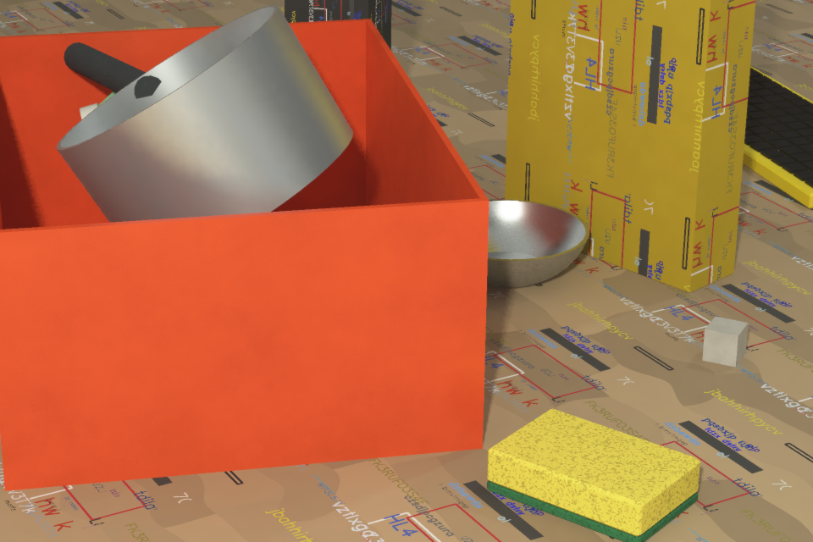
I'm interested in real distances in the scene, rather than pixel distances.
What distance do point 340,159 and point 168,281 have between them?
1.434ft

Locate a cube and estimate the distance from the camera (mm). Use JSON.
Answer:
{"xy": [725, 341], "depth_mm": 1376}

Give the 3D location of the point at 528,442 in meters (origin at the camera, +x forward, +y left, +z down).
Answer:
(1.215, -0.075, 0.105)

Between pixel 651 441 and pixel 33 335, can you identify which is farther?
pixel 651 441

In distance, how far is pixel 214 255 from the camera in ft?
3.870

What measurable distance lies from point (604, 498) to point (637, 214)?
0.397 meters

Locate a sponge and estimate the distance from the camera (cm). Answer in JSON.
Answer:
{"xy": [594, 476], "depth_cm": 117.7}

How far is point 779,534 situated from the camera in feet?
3.849

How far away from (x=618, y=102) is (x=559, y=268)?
0.440 ft

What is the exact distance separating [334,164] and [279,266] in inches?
16.39

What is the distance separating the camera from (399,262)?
1205 mm

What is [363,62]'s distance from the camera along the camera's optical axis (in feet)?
5.147

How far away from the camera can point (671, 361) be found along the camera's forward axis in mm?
1388

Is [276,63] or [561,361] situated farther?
[561,361]

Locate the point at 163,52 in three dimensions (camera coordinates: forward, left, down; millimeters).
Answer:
(1534, 188, -169)

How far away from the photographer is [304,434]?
4.063ft

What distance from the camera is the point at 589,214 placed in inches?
60.93

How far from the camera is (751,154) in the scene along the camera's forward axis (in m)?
1.739
